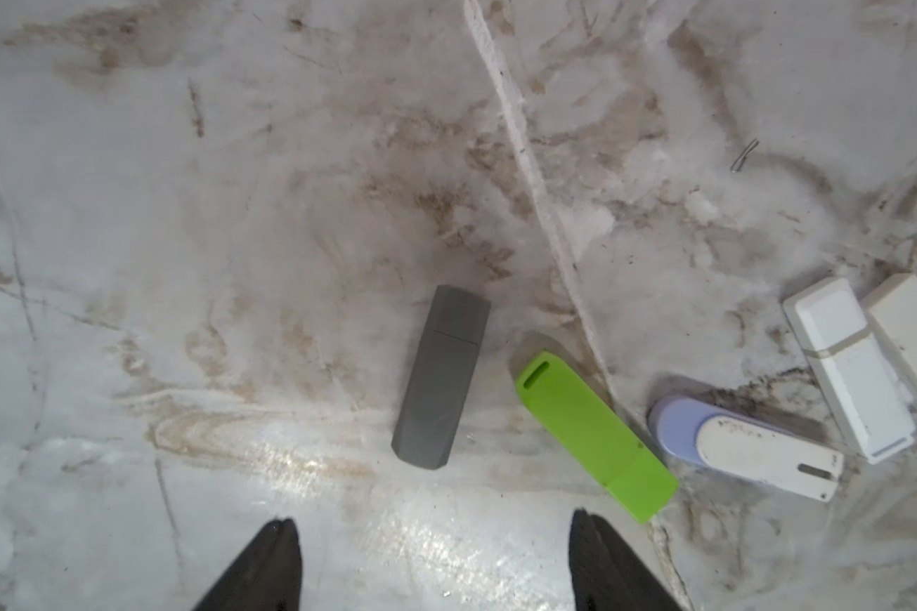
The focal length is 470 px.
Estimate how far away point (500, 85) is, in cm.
15.2
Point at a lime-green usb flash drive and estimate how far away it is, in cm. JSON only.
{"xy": [559, 399], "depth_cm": 14.6}
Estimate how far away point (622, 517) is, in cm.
15.5
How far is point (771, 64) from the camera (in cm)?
15.1
